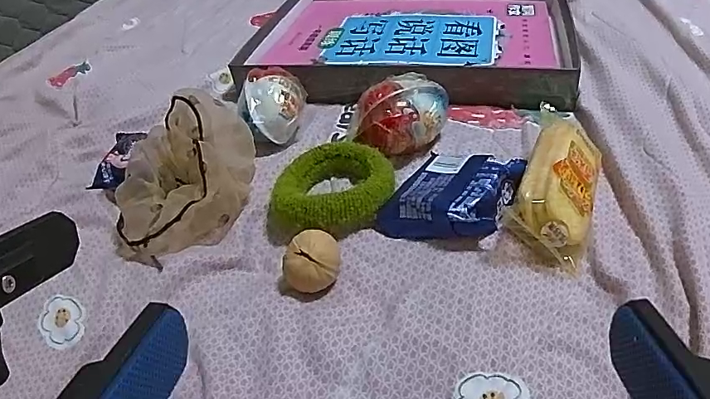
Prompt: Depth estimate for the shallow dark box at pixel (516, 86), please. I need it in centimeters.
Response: 39.7

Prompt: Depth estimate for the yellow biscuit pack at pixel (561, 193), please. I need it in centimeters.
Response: 25.5

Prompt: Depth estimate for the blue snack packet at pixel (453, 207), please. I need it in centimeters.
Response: 26.4

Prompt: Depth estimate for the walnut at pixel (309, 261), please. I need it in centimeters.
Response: 24.3

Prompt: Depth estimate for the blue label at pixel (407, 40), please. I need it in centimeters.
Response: 50.4

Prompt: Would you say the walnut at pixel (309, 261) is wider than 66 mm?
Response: no

